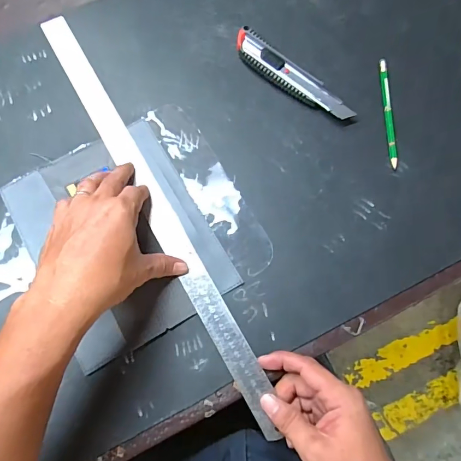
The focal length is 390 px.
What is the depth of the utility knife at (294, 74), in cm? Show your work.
Edges: (236, 35), (348, 119)
Physical span across the line of sight ≈ 16.2 cm
Span in the image = √((348 - 236)² + (119 - 35)²) = 140 px
Distance from the camera = focal length × physical span / span in the image = 390 × 16.2 / 140 = 45.1 cm
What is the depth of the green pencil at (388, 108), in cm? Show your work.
Edges: (382, 59), (395, 170)
Physical span across the line of sight ≈ 12.9 cm
Span in the image = √((395 - 382)² + (170 - 59)²) = 112 px
Distance from the camera = focal length × physical span / span in the image = 390 × 12.9 / 112 = 44.9 cm
